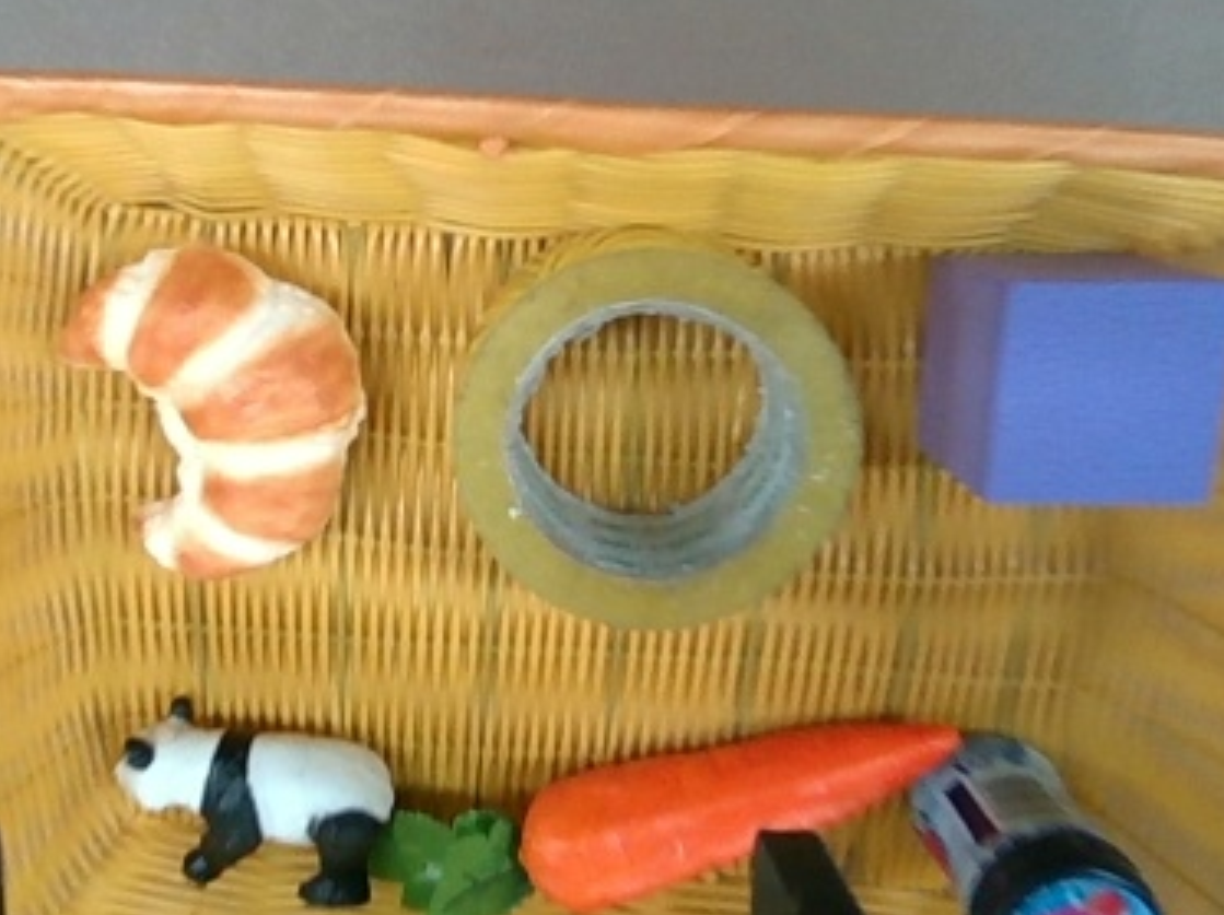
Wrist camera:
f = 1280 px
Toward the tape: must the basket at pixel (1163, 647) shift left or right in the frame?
left
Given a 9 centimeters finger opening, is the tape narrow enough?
No.
